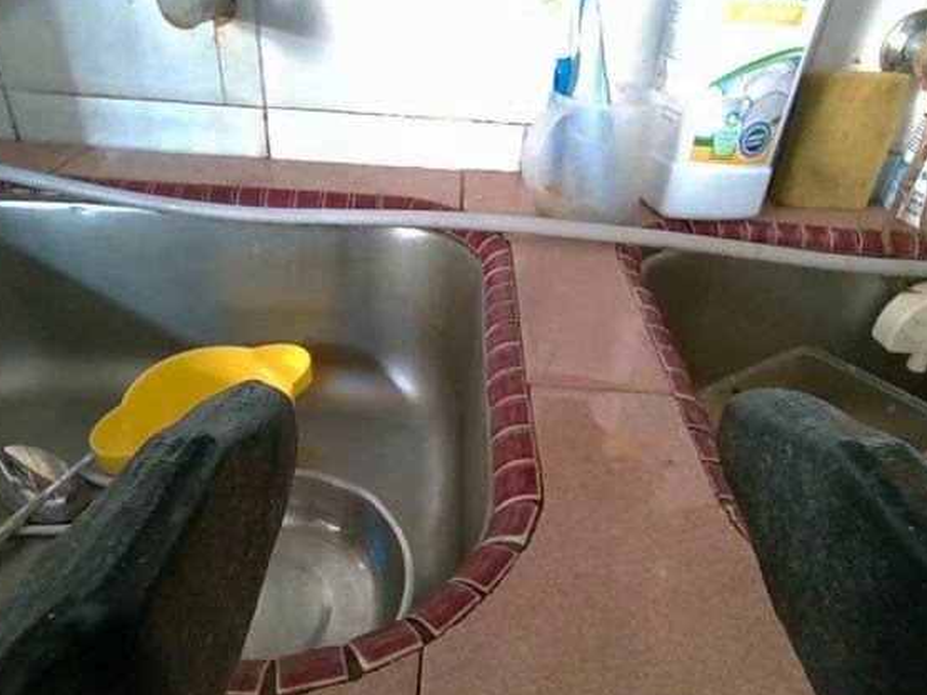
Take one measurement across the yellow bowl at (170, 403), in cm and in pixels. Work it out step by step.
Actual size ≈ 14.3 cm
Opposite edges: (90, 437), (300, 348)
Size in pixels = √((300 - 90)² + (437 - 348)²) = 228 px
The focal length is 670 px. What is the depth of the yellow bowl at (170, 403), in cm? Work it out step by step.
Depth = focal length · actual size / size in pixels = 670 · 14.3 / 228 = 42.0 cm
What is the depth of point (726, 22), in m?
0.390
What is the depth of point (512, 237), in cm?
41.9
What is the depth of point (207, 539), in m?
0.070
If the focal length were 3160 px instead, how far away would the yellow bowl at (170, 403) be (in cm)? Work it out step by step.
Depth = focal length · actual size / size in pixels = 3160 · 14.3 / 228 = 198.2 cm
